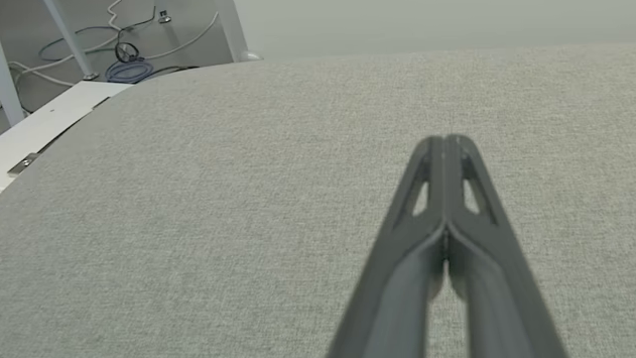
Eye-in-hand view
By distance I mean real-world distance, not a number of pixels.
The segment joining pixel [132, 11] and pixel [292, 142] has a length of one thousand six hundred ninety-one millimetres.
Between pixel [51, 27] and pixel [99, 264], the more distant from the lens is pixel [51, 27].
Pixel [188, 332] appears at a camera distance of two hundred seventy-three millimetres.
